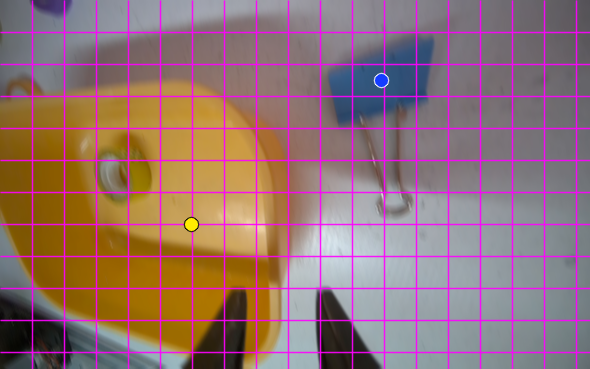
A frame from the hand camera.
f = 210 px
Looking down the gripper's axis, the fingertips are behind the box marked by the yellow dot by 9.7 cm.
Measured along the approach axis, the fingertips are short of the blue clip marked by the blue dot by 6.2 cm.
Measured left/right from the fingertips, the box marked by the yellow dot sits 9.3 cm to the left.
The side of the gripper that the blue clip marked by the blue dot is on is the right.
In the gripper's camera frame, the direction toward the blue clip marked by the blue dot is up.
